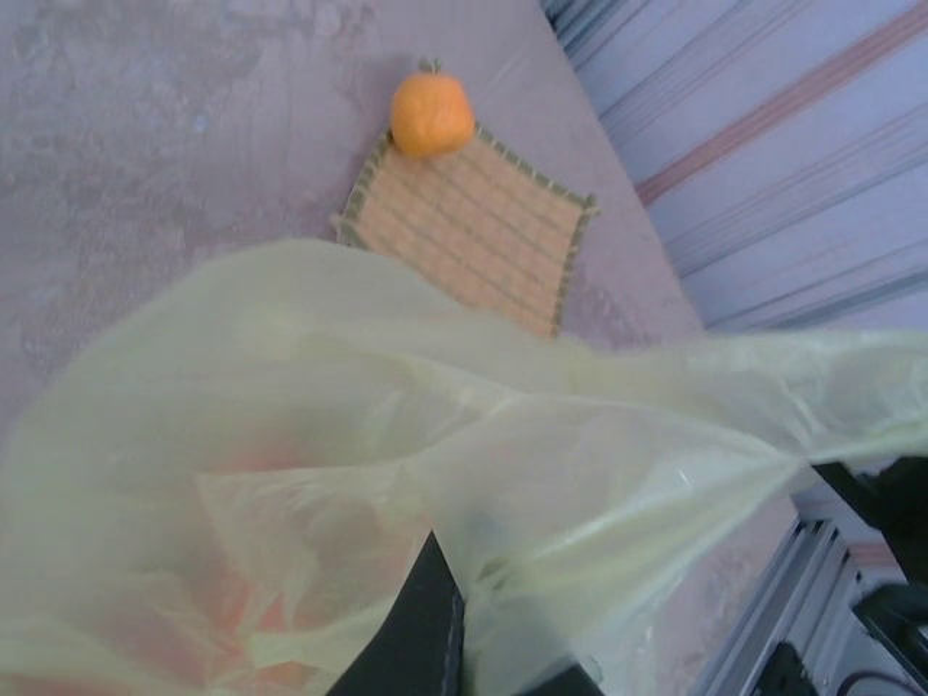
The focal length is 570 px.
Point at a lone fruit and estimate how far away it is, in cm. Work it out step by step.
Pixel: (431, 115)
Endpoints: (421, 73), (439, 154)
Span in the image = √((439 − 421)² + (154 − 73)²) = 83 px
Actual span ≈ 6.0 cm
Distance = focal length × actual span ÷ span in the image = 570 × 6.0 ÷ 83 = 41.2 cm
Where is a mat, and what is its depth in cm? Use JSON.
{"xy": [471, 224], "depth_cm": 48.6}
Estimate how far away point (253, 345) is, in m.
0.311
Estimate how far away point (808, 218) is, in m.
0.616
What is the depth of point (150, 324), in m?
0.308
